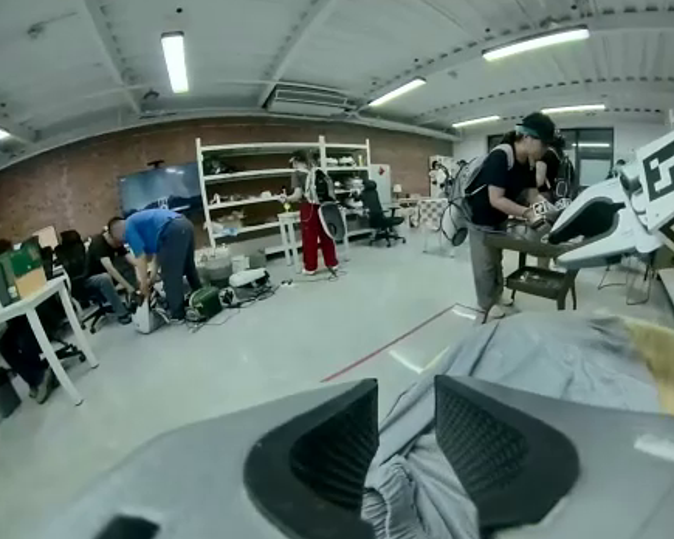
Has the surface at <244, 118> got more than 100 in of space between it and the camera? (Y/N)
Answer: Y
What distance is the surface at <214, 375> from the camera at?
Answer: 145.0 cm
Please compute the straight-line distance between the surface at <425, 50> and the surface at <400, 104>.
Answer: 196.3 cm
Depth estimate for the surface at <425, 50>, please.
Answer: 224.2 cm
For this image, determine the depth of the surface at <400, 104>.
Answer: 412.6 cm
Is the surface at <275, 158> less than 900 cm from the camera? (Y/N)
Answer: Y
